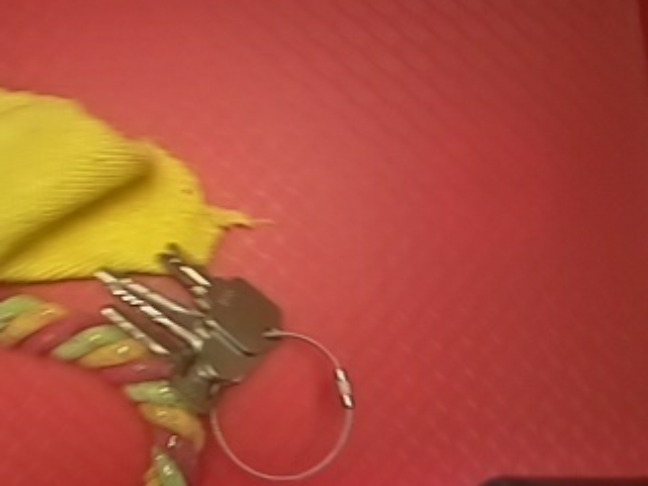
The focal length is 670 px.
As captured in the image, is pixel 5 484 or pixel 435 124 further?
pixel 435 124

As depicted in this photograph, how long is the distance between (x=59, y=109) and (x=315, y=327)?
0.383 ft

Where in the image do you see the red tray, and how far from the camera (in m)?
(473, 113), 0.269 m

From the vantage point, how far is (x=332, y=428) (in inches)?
9.60

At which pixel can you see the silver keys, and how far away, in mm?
[206, 325], 230 mm

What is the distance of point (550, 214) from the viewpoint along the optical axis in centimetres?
27.2

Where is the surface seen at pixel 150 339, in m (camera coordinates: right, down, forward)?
(-0.059, 0.033, 0.225)

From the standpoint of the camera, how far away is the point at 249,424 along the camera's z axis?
23.7cm

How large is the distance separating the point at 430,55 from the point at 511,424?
0.141 meters

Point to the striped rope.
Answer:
(108, 353)

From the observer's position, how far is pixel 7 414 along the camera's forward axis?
8.50 inches

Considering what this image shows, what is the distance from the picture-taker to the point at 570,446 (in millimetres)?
265

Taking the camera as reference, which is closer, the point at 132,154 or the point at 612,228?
the point at 132,154

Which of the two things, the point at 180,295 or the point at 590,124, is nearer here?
the point at 180,295

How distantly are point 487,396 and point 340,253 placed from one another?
0.252 feet

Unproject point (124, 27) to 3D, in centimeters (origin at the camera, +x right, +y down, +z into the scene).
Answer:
(-7.2, -8.0, 24.1)

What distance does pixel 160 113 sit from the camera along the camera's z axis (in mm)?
241

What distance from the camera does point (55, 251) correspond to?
21.9 cm

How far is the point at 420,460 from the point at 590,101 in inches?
5.98

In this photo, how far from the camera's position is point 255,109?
0.818 feet
